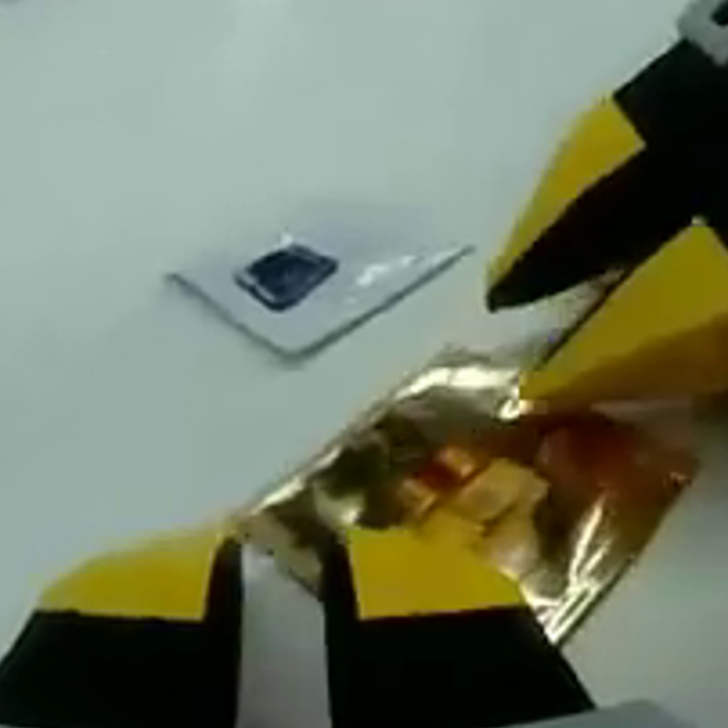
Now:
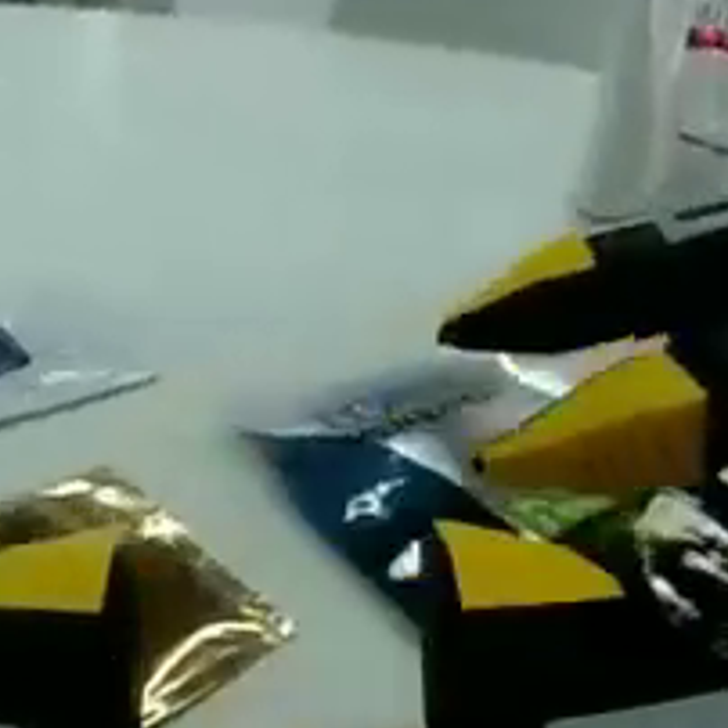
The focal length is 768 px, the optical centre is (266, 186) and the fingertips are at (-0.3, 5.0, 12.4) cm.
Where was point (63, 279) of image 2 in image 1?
[323, 188]
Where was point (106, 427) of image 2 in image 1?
[435, 310]
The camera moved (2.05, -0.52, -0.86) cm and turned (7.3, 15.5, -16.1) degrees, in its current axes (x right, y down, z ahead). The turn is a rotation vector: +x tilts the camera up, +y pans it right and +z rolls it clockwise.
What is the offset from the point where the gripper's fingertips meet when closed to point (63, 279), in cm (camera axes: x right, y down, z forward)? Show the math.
In image 1: (323, 188)
Lens distortion: too large to triangulate
Depth by eye ~ 25.6 cm
Right of the camera ~ -7.0 cm
Down from the camera ~ 3.2 cm
Offset = (right, down, depth) - fingertips = (-7.0, 3.2, 25.6) - (-0.3, 5.0, 12.4) = (-6.7, -1.8, 13.2) cm
Between the fingers? no
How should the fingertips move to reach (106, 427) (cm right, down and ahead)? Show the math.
In image 1: (435, 310)
Lens distortion: too large to triangulate
Depth by eye ~ 18.5 cm
Right of the camera ~ -4.1 cm
Down from the camera ~ 6.1 cm
Offset = (right, down, depth) - fingertips = (-4.1, 6.1, 18.5) - (-0.3, 5.0, 12.4) = (-3.8, 1.1, 6.1) cm
Between the fingers? no
